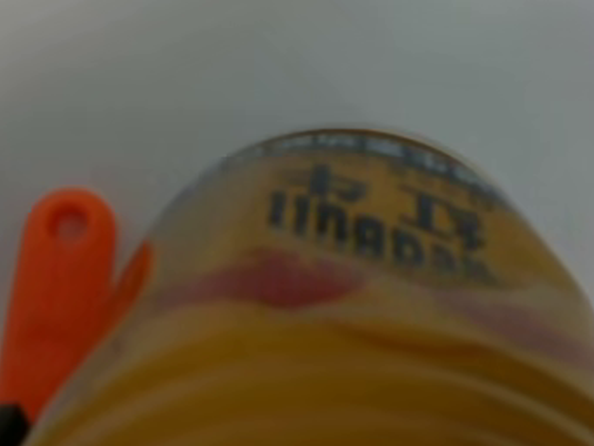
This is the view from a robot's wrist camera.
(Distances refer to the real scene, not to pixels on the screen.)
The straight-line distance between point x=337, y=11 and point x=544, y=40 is four centimetres.
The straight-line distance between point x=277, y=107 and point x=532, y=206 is five centimetres.
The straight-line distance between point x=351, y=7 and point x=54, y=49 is five centimetres.
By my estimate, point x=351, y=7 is eighteen centimetres from the camera.
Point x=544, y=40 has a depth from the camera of eighteen centimetres.
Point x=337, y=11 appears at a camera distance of eighteen centimetres.
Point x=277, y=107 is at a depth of eighteen centimetres.
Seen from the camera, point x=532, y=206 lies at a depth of seventeen centimetres.
